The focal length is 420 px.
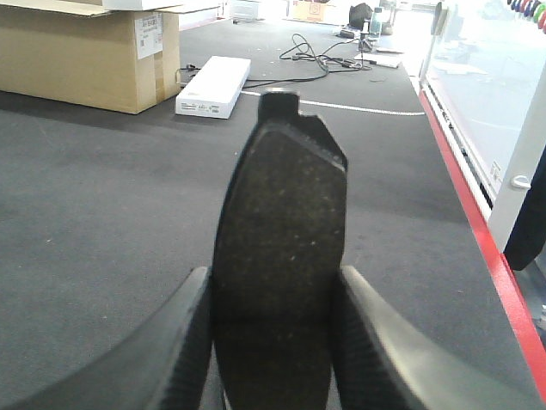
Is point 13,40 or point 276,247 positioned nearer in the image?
point 276,247

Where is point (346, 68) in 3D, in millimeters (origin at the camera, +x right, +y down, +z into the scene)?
(315, -591, 1816)

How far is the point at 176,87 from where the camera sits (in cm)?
124.6

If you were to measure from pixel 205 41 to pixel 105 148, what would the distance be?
1515 millimetres

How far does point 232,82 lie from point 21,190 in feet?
2.286

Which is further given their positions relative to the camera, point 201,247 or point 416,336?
point 201,247

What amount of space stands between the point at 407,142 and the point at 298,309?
1015 mm

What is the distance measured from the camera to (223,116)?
1.097 meters

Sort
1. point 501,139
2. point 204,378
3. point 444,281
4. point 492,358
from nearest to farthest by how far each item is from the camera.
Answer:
point 204,378
point 492,358
point 444,281
point 501,139

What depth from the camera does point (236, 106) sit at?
3.978 feet

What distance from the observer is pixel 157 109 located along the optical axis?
3.684 feet

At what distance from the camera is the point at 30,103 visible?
1082 millimetres

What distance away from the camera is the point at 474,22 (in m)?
1.124

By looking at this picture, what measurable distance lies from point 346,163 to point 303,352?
5.4cm

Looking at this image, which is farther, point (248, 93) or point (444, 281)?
point (248, 93)

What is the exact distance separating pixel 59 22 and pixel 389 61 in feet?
4.842

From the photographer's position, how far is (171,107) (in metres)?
1.147

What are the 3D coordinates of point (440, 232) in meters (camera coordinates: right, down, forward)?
(0.272, 0.045, 0.695)

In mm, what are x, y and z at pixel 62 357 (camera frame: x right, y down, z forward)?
(-208, 151, 428)

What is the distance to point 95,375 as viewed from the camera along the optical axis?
72mm

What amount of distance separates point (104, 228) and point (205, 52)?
1505 mm

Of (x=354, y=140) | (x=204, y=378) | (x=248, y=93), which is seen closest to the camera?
(x=204, y=378)

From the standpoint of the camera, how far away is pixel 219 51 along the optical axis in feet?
6.499
